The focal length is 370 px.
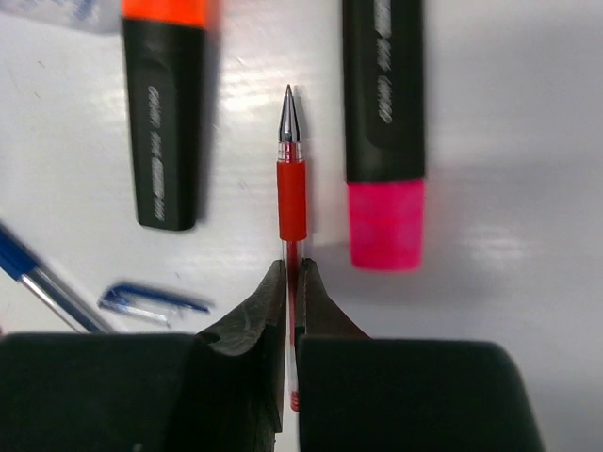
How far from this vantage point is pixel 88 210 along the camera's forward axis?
0.156 m

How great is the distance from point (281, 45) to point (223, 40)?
2.0 cm

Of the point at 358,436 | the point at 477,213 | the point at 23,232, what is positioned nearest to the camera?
the point at 358,436

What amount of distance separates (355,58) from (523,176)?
7.2cm

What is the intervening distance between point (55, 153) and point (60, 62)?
35 mm

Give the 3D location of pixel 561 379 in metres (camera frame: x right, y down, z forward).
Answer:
(0.105, 0.066, 0.153)

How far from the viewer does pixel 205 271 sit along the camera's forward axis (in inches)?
6.21

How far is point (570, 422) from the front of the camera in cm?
15.9

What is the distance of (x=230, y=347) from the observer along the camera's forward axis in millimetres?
39

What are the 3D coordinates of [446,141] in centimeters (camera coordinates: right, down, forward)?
(4.8, -2.9, 12.9)

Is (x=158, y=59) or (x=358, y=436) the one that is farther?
(x=158, y=59)

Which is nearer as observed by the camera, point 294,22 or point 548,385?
point 294,22

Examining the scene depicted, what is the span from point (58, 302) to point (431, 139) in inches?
6.94

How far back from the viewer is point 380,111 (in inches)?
4.52

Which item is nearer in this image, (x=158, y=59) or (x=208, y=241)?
(x=158, y=59)

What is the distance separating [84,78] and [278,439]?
141 millimetres

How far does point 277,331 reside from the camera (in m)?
0.079

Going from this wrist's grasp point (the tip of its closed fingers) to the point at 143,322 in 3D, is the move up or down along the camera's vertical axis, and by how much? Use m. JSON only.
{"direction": "down", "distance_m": 0.027}

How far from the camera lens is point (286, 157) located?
4.99 inches

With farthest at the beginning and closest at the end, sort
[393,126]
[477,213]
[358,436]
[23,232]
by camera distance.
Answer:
[23,232], [477,213], [393,126], [358,436]

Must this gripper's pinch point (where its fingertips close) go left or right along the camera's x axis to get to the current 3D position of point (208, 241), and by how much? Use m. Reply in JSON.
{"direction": "left", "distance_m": 0.036}

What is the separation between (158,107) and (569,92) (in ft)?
0.445

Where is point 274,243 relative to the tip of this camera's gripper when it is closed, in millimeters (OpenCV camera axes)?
(-8, -11, 0)

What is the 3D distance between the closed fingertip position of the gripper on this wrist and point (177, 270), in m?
0.052

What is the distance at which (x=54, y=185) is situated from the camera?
0.154 m

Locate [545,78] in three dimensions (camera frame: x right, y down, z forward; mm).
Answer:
(77, -47, 119)

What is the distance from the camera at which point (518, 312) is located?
14.6cm
